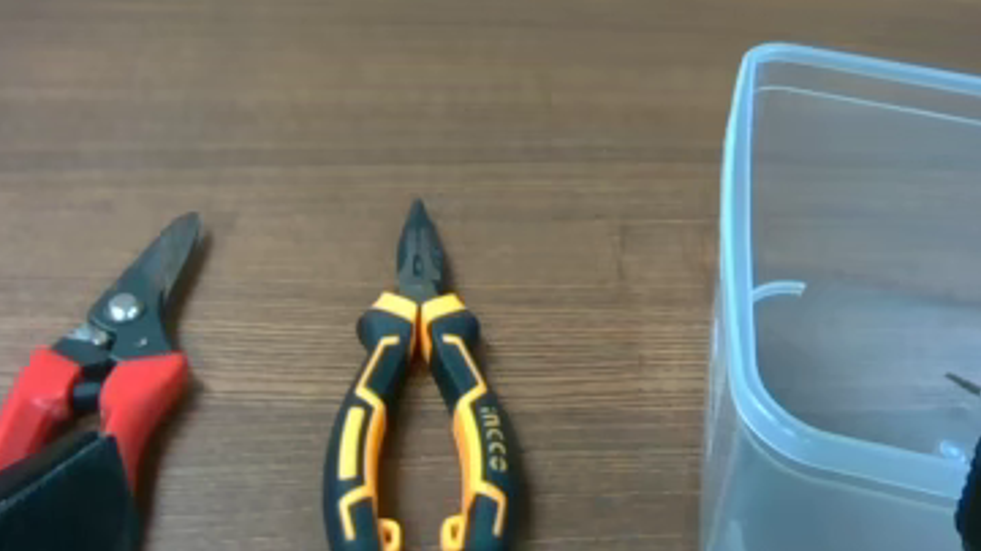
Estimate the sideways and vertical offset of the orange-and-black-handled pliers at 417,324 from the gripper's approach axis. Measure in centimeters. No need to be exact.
Left 5 cm and down 12 cm.

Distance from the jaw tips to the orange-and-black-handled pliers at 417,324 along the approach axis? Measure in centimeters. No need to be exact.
About 18 cm.

